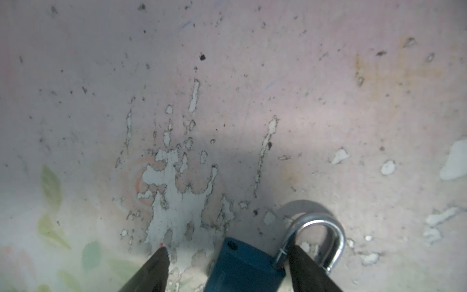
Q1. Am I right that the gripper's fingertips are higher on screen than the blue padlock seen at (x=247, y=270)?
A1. yes

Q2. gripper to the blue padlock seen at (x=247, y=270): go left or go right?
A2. right

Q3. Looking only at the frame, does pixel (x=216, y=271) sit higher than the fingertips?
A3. no

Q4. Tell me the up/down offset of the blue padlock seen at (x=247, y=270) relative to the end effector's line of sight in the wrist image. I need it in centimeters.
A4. 0.3 centimeters down

